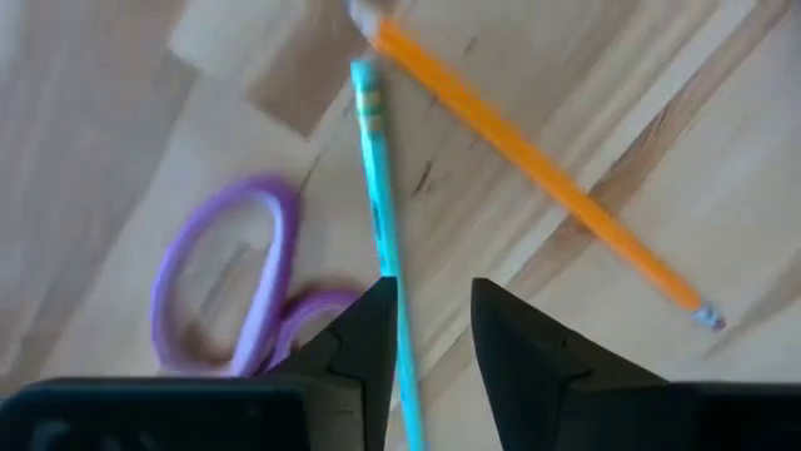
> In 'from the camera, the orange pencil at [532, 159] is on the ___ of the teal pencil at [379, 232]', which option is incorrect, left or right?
left
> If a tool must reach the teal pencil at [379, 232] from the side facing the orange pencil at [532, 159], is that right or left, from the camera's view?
right
